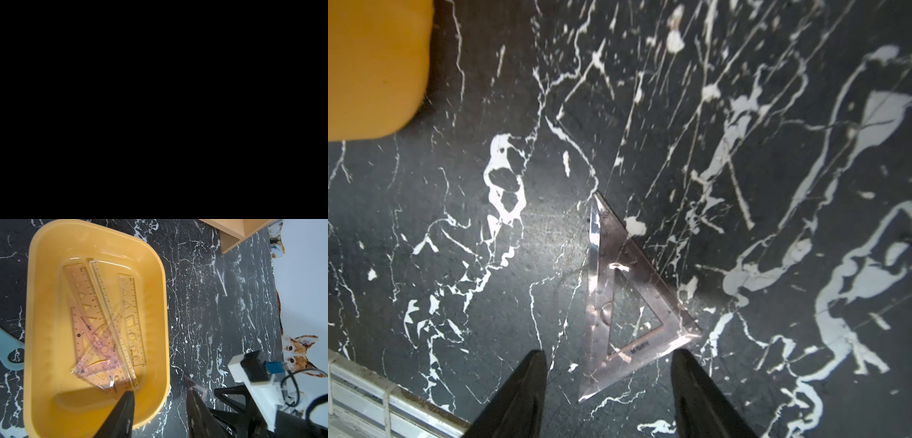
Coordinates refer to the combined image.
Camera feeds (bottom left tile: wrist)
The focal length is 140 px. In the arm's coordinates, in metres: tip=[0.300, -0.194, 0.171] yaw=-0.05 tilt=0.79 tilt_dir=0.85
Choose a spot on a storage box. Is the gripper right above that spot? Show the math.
Storage box: pixel (39, 306)
Going straight down, the gripper lands at: (111, 363)
Offset right in the image ≈ -0.089 m
Offset up in the image ≈ 0.073 m
Image right, in the arm's axes = (cos(yaw), sin(yaw)) = (cos(-0.05), sin(-0.05)) = (0.999, -0.050)
Image up, in the arm's axes = (-sin(yaw), cos(yaw)) = (0.050, 0.999)
Move = offset right × image right + offset up × image up = -0.089 × (0.999, -0.050) + 0.073 × (0.050, 0.999) = (-0.085, 0.077) m
Target = tip + move = (0.300, -0.194) + (-0.085, 0.077) = (0.215, -0.117) m
Length of the move = √((-0.085)² + 0.077²) = 0.115 m
Lined up (within 0.02 m)? 0.115 ≥ 0.02, so no
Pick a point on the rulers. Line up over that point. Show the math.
Rulers: pixel (105, 301)
Going straight down, the gripper lands at: (111, 363)
Offset right in the image ≈ -0.013 m
Offset up in the image ≈ 0.094 m
Image right, in the arm's axes = (cos(yaw), sin(yaw)) = (cos(-0.05), sin(-0.05)) = (0.999, -0.050)
Image up, in the arm's axes = (-sin(yaw), cos(yaw)) = (0.050, 0.999)
Move = offset right × image right + offset up × image up = -0.013 × (0.999, -0.050) + 0.094 × (0.050, 0.999) = (-0.008, 0.095) m
Target = tip + move = (0.300, -0.194) + (-0.008, 0.095) = (0.292, -0.099) m
Length of the move = √((-0.008)² + 0.095²) = 0.095 m
Lined up before moving (within 0.02 m)? 0.095 ≥ 0.02, so no
